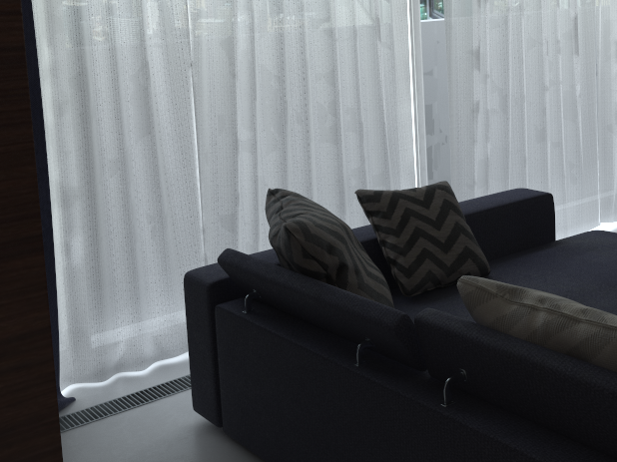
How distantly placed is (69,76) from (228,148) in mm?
691

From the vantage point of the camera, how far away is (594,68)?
4626 millimetres

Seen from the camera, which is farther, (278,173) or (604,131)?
(604,131)

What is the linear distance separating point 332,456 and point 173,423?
0.82m

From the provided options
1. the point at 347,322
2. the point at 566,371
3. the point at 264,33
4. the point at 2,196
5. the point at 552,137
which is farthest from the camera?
the point at 552,137

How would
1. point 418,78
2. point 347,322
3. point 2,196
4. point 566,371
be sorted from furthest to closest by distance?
point 418,78, point 347,322, point 566,371, point 2,196

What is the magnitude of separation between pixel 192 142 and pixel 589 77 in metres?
2.36

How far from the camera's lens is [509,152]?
4290 millimetres

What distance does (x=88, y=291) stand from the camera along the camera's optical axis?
3.23 meters

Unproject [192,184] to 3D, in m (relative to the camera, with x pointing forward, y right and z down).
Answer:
(3.39, -0.44, -0.18)

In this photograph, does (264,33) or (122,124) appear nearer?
(122,124)

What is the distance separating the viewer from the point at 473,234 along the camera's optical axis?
340cm

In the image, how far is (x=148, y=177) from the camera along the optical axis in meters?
3.26

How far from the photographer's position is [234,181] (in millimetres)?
3453

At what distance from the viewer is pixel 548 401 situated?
1.81 meters

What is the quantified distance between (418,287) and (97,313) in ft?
3.80

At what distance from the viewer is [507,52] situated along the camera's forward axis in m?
4.17

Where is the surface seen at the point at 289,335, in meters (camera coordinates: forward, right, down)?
(2.44, -0.05, 0.28)

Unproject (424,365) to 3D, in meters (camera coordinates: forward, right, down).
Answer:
(2.15, 0.27, 0.31)

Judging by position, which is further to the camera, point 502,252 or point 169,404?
point 502,252

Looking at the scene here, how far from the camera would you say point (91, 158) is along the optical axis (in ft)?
10.2

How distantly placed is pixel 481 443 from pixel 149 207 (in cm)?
178

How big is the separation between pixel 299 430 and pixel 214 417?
0.49 meters
